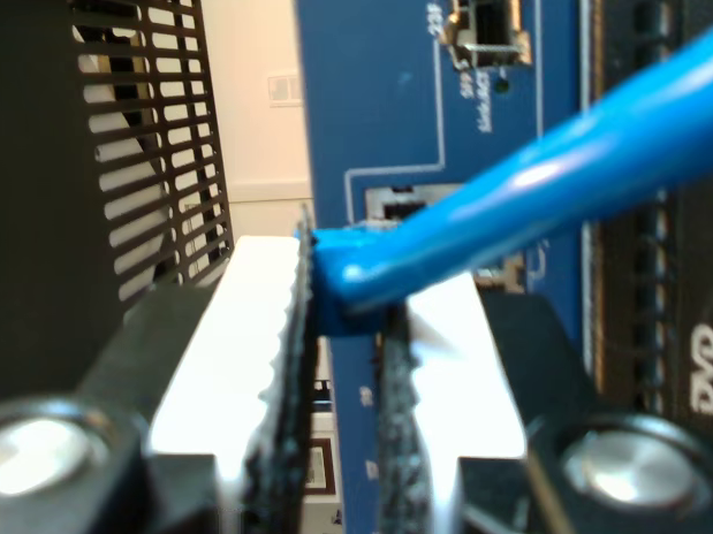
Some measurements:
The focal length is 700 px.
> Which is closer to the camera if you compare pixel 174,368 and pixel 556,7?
pixel 174,368
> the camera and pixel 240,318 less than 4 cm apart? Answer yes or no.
no
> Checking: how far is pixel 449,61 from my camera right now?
10.9 cm
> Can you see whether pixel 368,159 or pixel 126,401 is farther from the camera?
pixel 368,159
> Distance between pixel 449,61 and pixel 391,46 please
0.9 cm
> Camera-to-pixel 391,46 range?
11.0 cm
